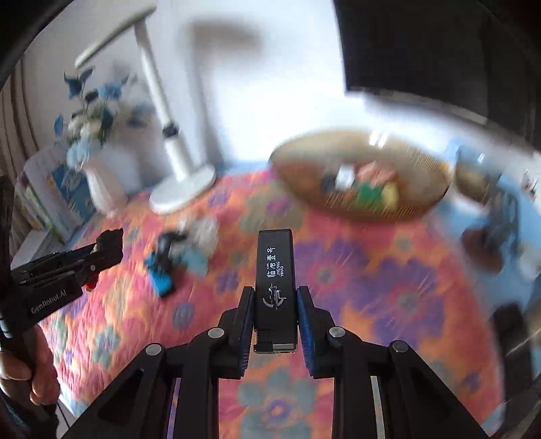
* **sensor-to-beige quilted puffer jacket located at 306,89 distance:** no beige quilted puffer jacket in view
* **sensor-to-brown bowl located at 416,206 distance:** 6.9 inches
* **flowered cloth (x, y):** 372,287
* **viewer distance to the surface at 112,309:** 8.5 inches
